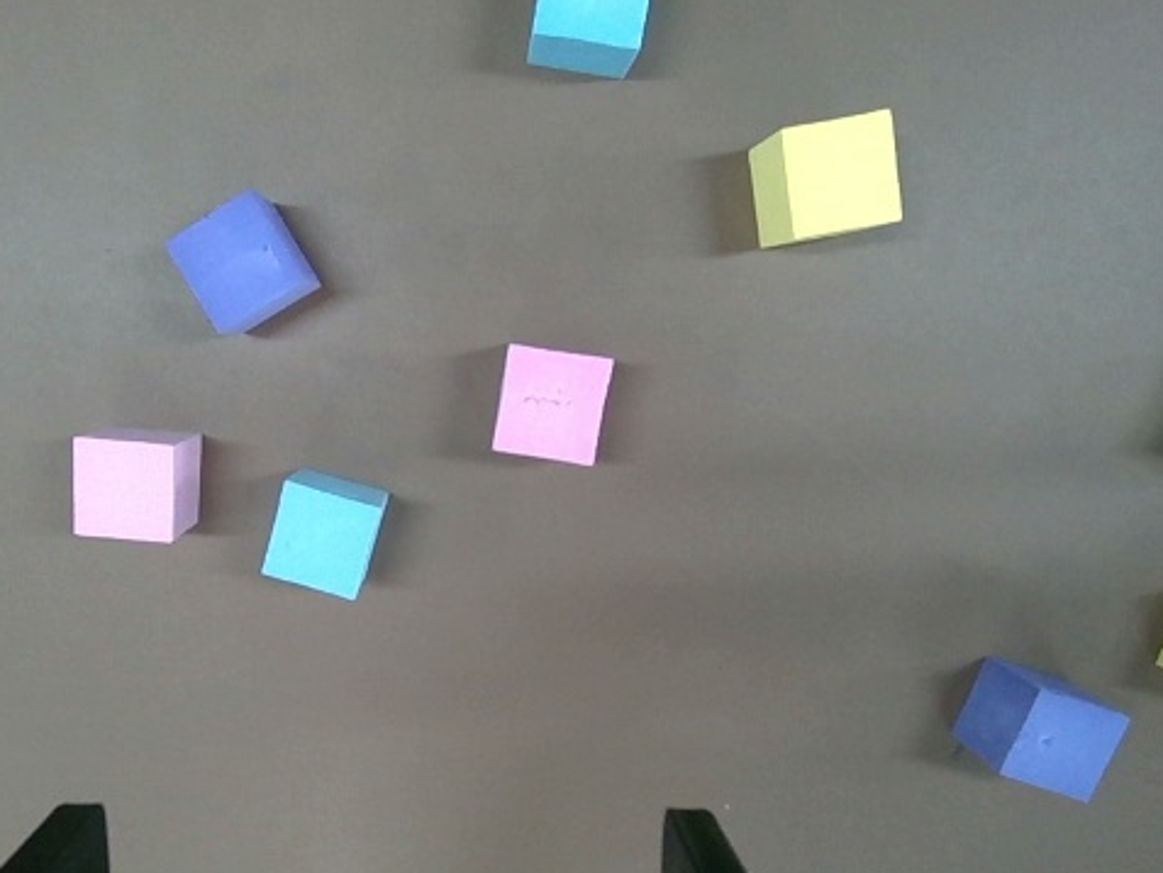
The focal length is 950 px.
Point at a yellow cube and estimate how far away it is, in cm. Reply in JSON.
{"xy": [822, 179], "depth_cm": 52.0}
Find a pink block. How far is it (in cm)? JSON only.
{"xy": [135, 476], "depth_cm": 56.1}
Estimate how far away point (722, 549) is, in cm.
62.2
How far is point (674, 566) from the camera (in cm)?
62.5
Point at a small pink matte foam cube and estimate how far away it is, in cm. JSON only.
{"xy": [552, 391], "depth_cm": 54.8}
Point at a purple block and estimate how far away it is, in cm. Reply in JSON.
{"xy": [1030, 725], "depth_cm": 57.5}
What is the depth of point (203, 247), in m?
0.54
